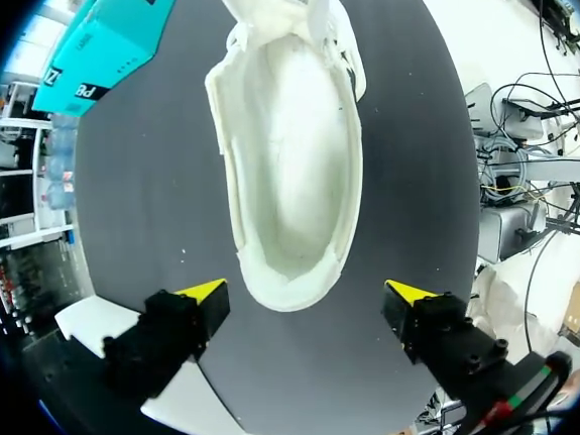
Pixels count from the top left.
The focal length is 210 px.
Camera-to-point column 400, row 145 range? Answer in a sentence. I'd say 175 millimetres.
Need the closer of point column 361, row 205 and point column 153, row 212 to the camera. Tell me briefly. Point column 361, row 205, it seems.
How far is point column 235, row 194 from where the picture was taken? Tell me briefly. 110 millimetres.
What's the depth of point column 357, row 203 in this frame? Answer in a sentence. Its depth is about 110 millimetres.
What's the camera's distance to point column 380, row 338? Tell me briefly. Estimated at 208 millimetres.
